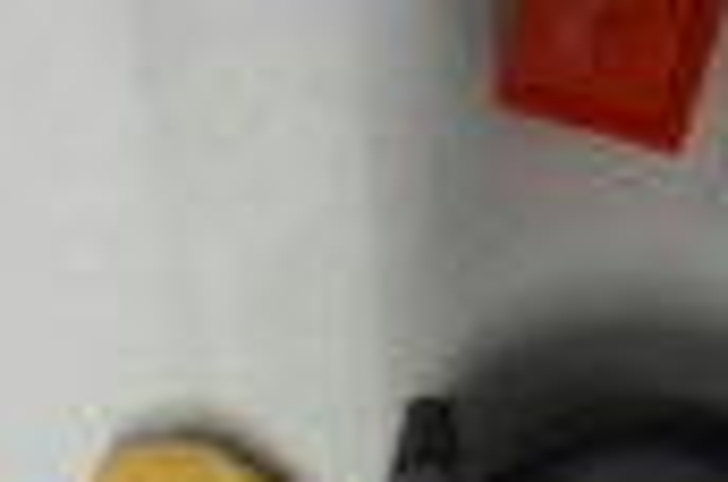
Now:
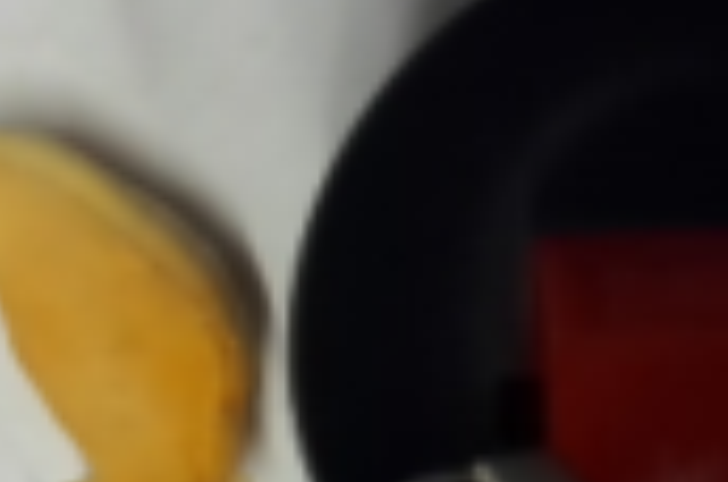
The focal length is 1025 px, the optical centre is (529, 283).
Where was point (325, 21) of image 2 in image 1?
[411, 387]
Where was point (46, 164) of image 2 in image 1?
[221, 472]
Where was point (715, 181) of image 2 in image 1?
out of view
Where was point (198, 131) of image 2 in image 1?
[314, 444]
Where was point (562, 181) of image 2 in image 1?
out of view
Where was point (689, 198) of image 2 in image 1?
out of view
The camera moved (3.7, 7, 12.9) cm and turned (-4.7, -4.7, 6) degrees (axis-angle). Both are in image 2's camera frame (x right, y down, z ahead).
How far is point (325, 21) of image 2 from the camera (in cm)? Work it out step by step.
Match in image 1: (411, 387)
Lens distortion: small
Without the rotation = (411, 387) rotated by (4.7, 4.7, -6) degrees = (503, 310)
Shift in y = 310 − 21 = 289 px
Pixels from centre = 310 − 283 = 27 px
Depth = (focal length × move down − pixels from centre × move ahead) ÷ shift = (1025 × 7 − 27 × 12.9) ÷ 289 = (7175 − 348.3) ÷ 289 = 6826.7 ÷ 289 = 23.6 cm
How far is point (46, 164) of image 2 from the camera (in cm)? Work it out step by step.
Match in image 1: (221, 472)
Lens distortion: small
Without the rotation = (221, 472) rotated by (4.7, 4.7, -6) degrees = (330, 409)
Shift in x = 330 − 46 = 284 px
Pixels from centre = 330 − 529 = -199 px
Depth = (focal length × move right − pixels from centre × move ahead) ÷ shift = (1025 × 3.7 − (-199) × 12.9) ÷ 284 = (3792.5 − (-2567.1)) ÷ 284 = 6359.6 ÷ 284 = 22.4 cm
